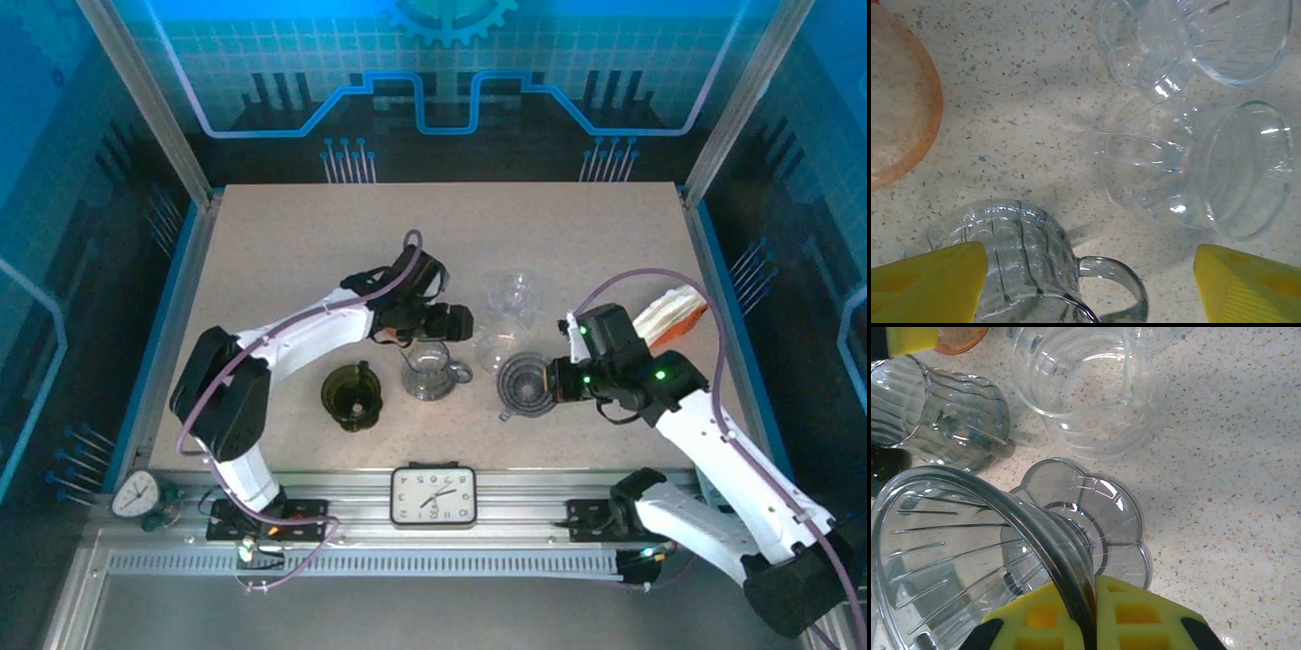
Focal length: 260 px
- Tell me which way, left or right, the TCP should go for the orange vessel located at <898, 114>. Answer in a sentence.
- The side of the gripper that the orange vessel located at <898, 114> is on is the left.
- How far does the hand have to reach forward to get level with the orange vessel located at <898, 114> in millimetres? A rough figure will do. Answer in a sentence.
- In the pointing direction, the distance still to close between the jaws and the orange vessel located at <898, 114> is 77 millimeters.
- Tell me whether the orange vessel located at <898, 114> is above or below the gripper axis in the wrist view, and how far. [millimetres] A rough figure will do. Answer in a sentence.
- The tool-frame vertical offset from the gripper line to the orange vessel located at <898, 114> comes out to 28 millimeters up.
